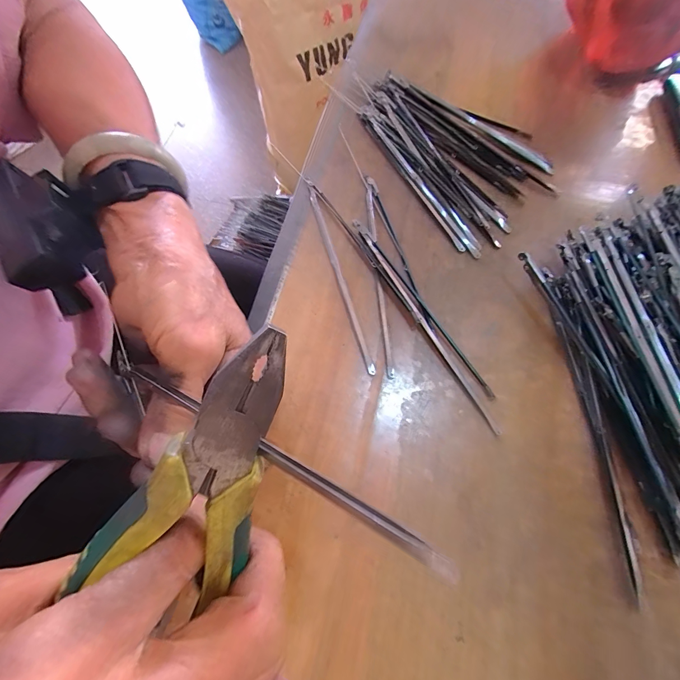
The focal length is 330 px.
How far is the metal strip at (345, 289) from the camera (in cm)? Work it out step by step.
Edge pixels: (307, 180), (373, 376)
Actual span ≈ 16.4 cm
Span in the image = sqrt((373 - 307)^2 + (376 - 180)^2) = 207 px
Depth = focal length * actual span / span in the image = 330 * 16.4 / 207 = 26.1 cm
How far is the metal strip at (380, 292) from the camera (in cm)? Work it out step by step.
Edge pixels: (369, 177), (389, 379)
Actual span ≈ 16.1 cm
Span in the image = sqrt((389 - 369)^2 + (379 - 177)^2) = 203 px
Depth = focal length * actual span / span in the image = 330 * 16.1 / 203 = 26.2 cm
